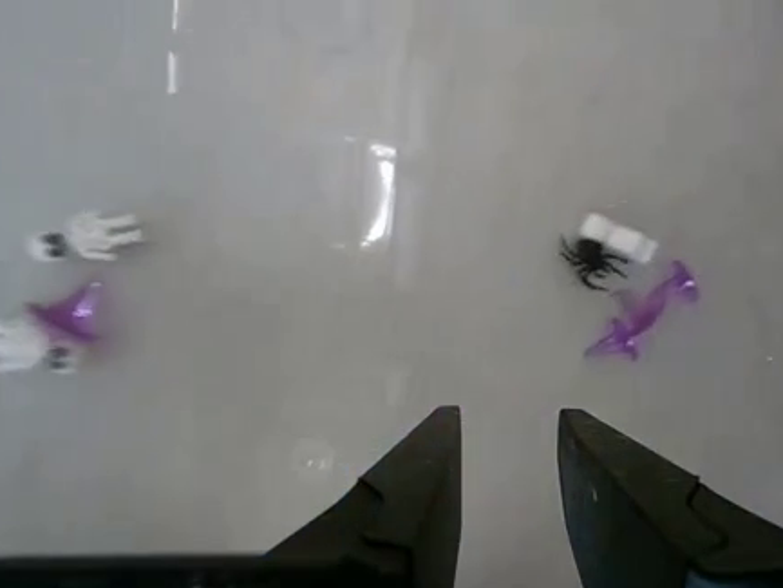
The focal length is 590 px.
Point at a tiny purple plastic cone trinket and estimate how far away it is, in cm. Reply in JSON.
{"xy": [66, 317], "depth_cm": 21.4}
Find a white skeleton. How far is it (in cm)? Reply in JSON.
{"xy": [98, 234], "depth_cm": 21.4}
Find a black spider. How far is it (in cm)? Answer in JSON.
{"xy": [588, 256], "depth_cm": 27.1}
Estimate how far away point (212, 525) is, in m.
0.239
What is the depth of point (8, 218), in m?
0.208
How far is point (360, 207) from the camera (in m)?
0.243
